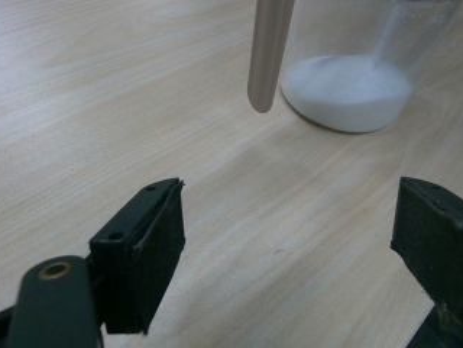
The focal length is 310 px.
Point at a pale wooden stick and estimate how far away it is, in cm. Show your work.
Location: (268, 55)
Edge pixels: (252, 51), (281, 57)
Apparent span = sqrt((281 - 252)**2 + (57 - 51)**2) = 30 px
Real span ~ 1.3 cm
Depth = focal length * real span / apparent span = 310 * 1.3 / 30 = 13.4 cm
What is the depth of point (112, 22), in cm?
23.1
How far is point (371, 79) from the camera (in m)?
0.152
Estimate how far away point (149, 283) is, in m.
0.072
